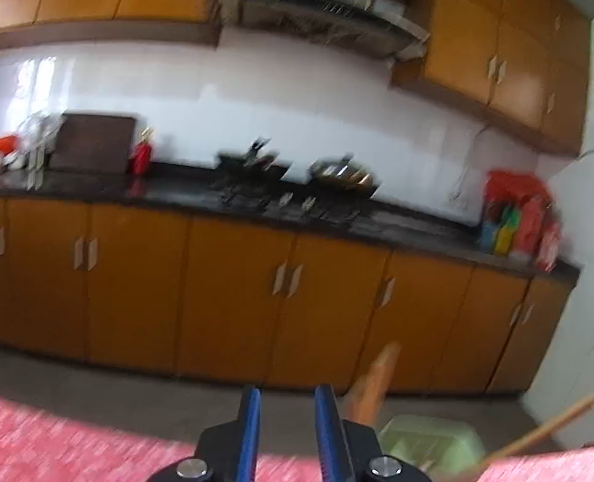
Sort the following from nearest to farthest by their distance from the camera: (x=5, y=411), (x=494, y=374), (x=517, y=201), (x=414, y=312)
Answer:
(x=5, y=411) → (x=414, y=312) → (x=494, y=374) → (x=517, y=201)

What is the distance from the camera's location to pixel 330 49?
1783 millimetres

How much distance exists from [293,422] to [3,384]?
1.229m

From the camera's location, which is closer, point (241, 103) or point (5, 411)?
point (5, 411)

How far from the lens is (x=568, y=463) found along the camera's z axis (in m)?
0.461

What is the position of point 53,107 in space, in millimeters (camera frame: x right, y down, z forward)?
(-1258, -768, 1603)

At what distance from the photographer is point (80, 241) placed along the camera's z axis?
1.234 meters

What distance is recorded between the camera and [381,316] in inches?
59.54

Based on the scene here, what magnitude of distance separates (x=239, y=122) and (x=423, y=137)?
98.3cm

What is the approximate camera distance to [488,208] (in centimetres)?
199.5

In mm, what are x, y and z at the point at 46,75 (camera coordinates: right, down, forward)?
(-1306, -959, 1554)

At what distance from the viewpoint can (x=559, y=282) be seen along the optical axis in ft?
5.364

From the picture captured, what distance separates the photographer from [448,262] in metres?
1.500

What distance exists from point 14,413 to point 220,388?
4.053 ft

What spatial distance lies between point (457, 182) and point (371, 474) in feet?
7.279

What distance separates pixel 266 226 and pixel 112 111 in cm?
107.6

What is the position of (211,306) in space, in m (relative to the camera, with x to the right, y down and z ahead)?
(-0.324, 0.242, 1.384)

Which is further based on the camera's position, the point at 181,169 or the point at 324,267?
the point at 181,169

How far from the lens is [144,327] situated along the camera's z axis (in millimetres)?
1360

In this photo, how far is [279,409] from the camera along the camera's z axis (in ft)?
4.706

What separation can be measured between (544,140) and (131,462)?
7.465 ft

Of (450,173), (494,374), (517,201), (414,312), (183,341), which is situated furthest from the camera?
(450,173)

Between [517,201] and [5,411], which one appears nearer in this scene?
[5,411]
